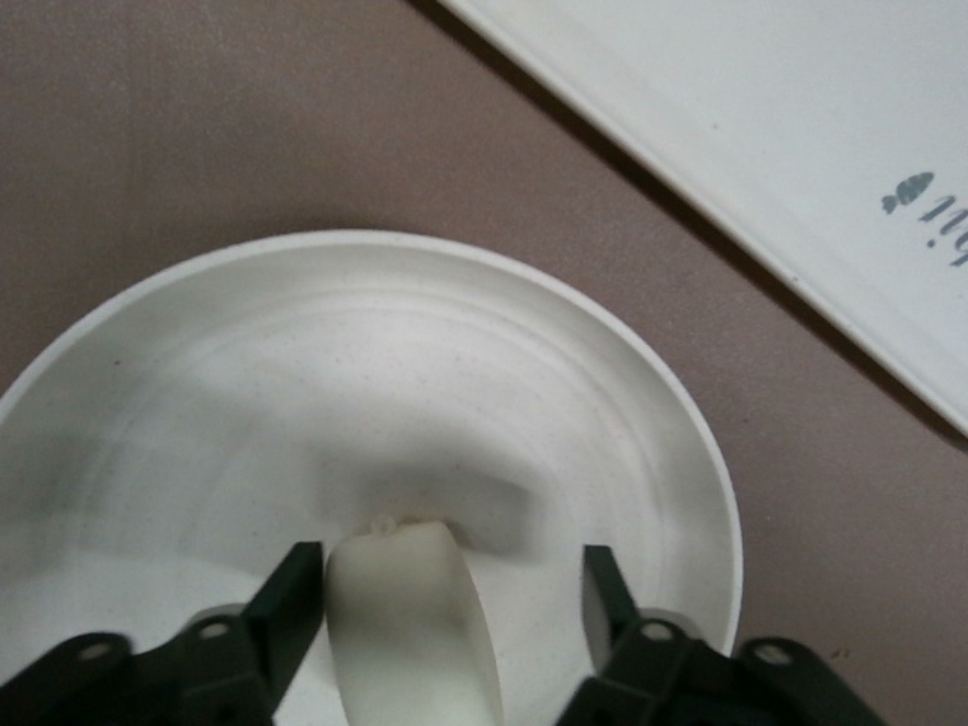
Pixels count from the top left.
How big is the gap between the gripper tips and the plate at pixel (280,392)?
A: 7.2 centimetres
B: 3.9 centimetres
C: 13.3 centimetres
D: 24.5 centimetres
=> A
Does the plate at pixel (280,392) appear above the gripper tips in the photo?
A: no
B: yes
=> B
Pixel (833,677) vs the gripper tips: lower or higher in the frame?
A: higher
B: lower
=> B
